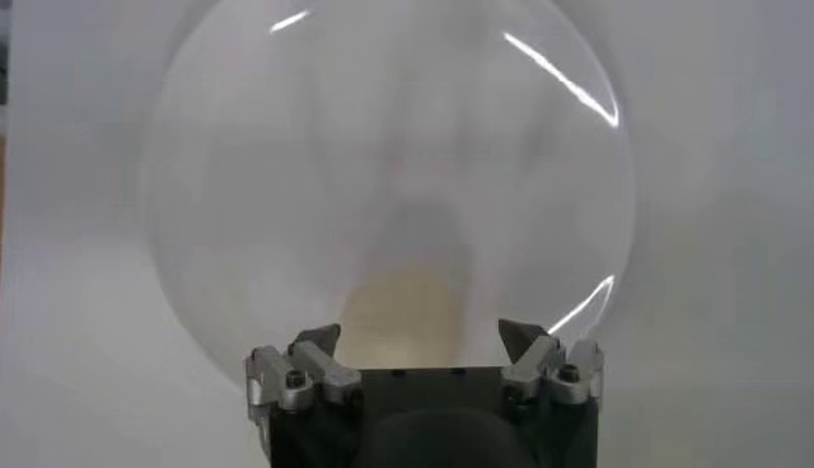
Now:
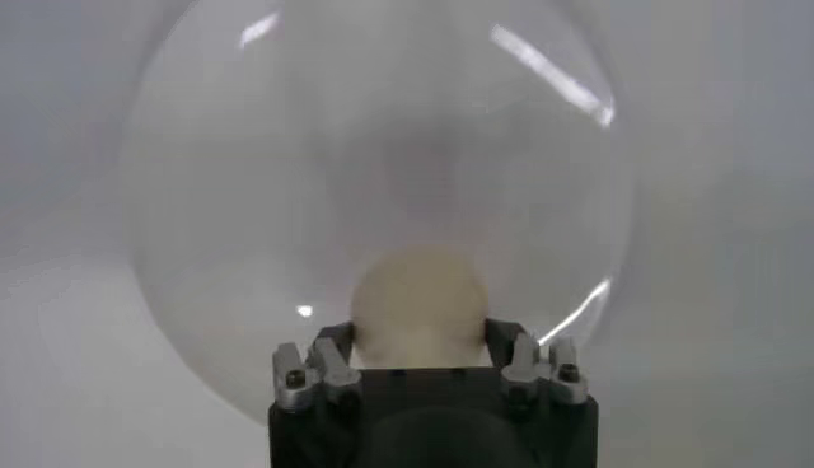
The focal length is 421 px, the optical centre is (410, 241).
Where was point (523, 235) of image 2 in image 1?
[526, 238]
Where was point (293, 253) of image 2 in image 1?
[303, 246]
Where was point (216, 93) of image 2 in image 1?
[238, 90]
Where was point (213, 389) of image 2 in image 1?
[220, 374]
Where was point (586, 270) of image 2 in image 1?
[588, 275]
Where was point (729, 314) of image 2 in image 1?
[728, 325]
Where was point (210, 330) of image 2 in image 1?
[220, 316]
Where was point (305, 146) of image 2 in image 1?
[320, 144]
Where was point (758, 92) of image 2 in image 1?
[762, 108]
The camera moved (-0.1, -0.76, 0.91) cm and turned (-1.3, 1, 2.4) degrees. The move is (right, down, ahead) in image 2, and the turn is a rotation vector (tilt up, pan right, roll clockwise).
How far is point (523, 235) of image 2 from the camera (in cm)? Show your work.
Same point in image 1: (526, 238)
Lens distortion: small
Corrected for the turn = (526, 238) rotated by (1.3, -1, -2.4) degrees = (518, 224)
Parallax in y = 224 - 235 = -11 px
Pixels from centre = 224 - 241 = -17 px
Depth = (focal length · move down - pixels from centre · move ahead) / parallax = (421 · (-0.76) - (-17) · 0.91) / (-11) = (-319.96 - (-15.47)) / (-11) = -304.49 / (-11) = 27.7 cm
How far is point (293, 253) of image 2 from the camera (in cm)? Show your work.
Same point in image 1: (303, 246)
Lens distortion: small
Corrected for the turn = (303, 246) rotated by (1.3, -1, -2.4) degrees = (295, 241)
Parallax in y = 241 - 253 = -12 px
Pixels from centre = 241 - 241 = 0 px
Depth = (focal length · move down - pixels from centre · move ahead) / parallax = (421 · (-0.76) - 0 · 0.91) / (-12) = (-319.96 - 0) / (-12) = -319.96 / (-12) = 26.7 cm
